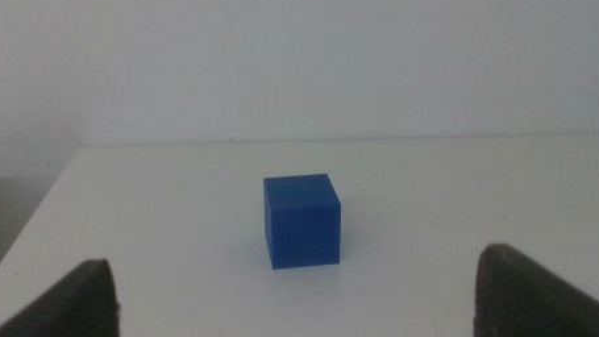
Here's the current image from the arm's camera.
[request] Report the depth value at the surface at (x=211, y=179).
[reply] 59.4 centimeters
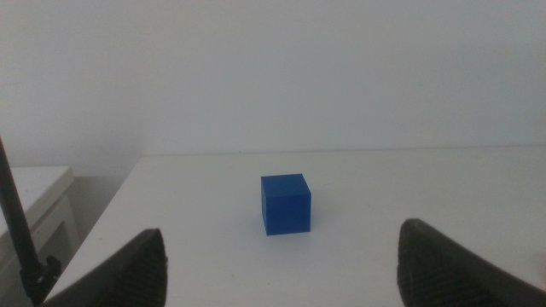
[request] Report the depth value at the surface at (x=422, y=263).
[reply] 10.2 centimeters
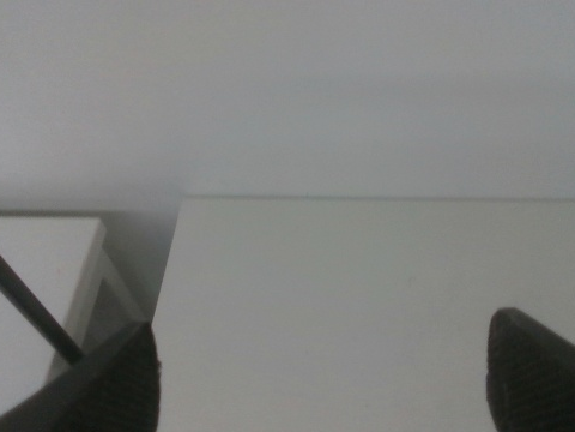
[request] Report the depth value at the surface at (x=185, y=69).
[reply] 55.8 centimeters
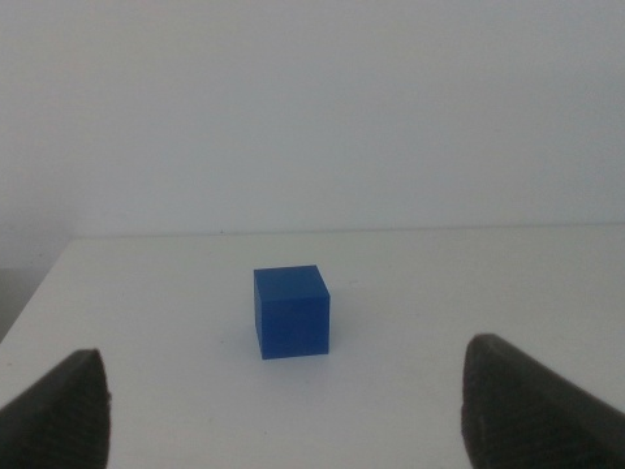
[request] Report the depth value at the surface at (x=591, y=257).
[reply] 61.5 centimeters
